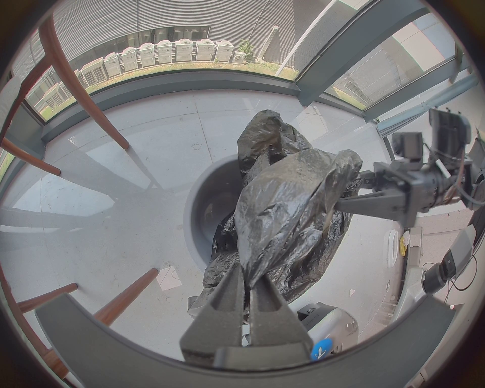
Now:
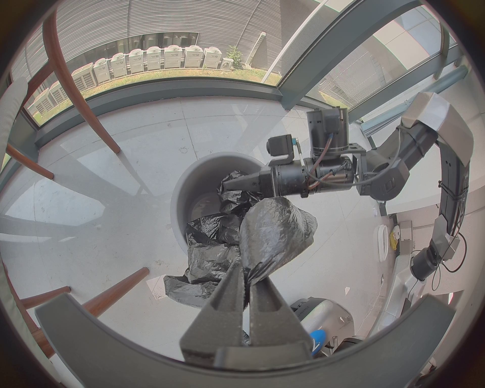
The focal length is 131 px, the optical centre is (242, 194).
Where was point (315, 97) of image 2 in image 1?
[332, 93]
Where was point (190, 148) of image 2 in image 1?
[203, 144]
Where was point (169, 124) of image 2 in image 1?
[181, 118]
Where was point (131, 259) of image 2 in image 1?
[140, 259]
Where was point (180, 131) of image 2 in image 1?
[193, 126]
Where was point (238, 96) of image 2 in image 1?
[253, 89]
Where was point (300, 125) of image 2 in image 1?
[316, 121]
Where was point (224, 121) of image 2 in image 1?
[239, 116]
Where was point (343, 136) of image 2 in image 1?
moved
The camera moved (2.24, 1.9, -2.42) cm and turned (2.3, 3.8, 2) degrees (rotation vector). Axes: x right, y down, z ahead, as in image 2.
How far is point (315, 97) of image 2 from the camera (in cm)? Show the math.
In image 1: (332, 93)
Lens distortion: too large to triangulate
Depth by eye ≈ 94.4 cm
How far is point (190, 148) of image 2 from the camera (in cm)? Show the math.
In image 1: (203, 144)
Lens distortion: small
Without the rotation = (203, 144) rotated by (-2.3, -3.8, -2) degrees = (192, 150)
Disparity in x = 192 − 190 = 2 px, too small to triangulate
Depth by eye ≈ 46.6 cm
